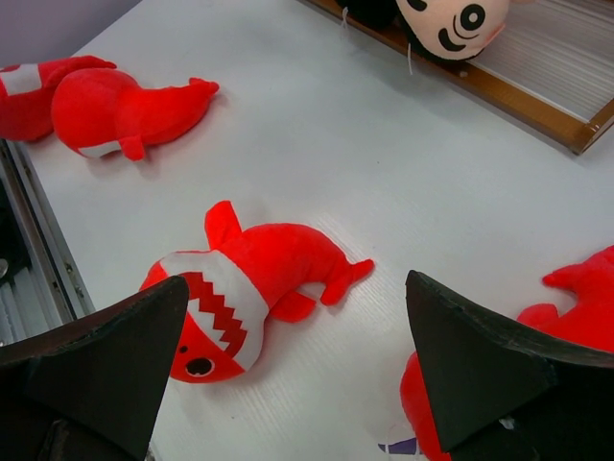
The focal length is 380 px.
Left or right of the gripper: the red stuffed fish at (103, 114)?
Should be left.

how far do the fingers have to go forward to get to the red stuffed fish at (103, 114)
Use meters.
That'd be 0.332 meters.

